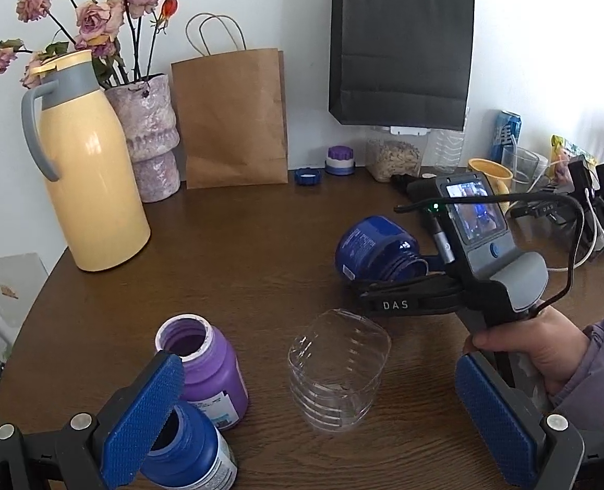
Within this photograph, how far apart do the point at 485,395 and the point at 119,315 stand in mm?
388

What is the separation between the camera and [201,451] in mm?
152

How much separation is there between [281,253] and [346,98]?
0.292m

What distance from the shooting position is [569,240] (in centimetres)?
44.9

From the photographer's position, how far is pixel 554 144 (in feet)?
2.099

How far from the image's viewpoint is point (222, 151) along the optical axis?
587mm

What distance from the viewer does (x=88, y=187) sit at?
348 mm

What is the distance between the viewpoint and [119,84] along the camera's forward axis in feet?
1.421

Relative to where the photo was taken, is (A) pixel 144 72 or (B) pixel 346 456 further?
(A) pixel 144 72

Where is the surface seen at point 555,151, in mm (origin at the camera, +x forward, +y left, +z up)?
(648, -683, 267)

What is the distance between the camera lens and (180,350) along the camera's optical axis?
21.7cm

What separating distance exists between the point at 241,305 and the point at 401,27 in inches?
19.97

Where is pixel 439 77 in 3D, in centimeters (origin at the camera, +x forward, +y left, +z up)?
(49.0, -24.5, 30.9)

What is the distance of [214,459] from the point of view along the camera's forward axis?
157 millimetres

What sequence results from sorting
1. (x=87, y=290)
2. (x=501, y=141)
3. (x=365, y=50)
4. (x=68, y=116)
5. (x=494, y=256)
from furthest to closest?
1. (x=501, y=141)
2. (x=365, y=50)
3. (x=87, y=290)
4. (x=68, y=116)
5. (x=494, y=256)

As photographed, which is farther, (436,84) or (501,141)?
(501,141)

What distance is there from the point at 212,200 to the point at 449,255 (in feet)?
1.516

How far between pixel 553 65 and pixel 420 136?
0.481 m

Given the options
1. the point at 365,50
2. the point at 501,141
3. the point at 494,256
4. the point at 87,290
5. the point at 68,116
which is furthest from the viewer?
the point at 501,141

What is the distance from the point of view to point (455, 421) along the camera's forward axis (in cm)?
23.0

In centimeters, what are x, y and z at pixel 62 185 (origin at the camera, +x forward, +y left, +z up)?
(32.7, 31.0, 8.0)

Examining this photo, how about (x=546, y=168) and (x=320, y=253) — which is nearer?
(x=320, y=253)

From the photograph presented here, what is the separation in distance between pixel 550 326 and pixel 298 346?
0.758 feet
